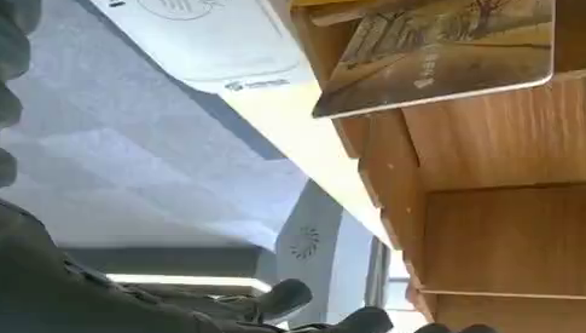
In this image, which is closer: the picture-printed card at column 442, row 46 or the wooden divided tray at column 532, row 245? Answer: the picture-printed card
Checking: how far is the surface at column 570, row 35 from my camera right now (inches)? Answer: ~5.8 inches
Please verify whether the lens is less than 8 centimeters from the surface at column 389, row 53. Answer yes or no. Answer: no
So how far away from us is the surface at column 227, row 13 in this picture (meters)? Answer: ~0.243 meters
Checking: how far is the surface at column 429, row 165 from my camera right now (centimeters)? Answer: ~24.6 centimeters
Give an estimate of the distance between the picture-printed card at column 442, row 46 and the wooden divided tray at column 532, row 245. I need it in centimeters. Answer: ~13.1 centimeters
